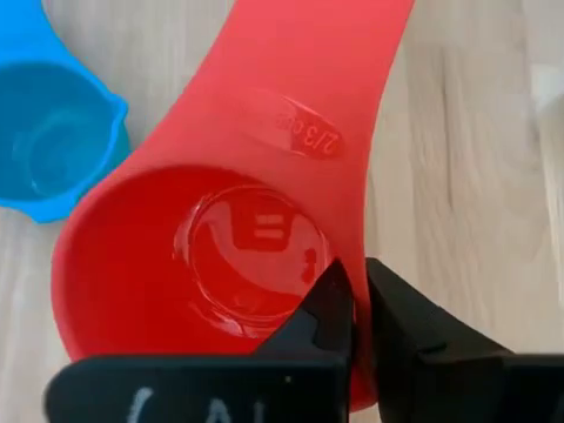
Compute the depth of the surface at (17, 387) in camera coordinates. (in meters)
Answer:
about 0.190 m
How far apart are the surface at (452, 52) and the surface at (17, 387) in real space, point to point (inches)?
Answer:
about 12.3 in
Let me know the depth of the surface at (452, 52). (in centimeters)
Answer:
about 24.9 cm
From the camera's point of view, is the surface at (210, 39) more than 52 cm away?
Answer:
no
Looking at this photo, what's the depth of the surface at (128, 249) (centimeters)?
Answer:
about 11.0 cm
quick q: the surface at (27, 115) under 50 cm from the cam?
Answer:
yes
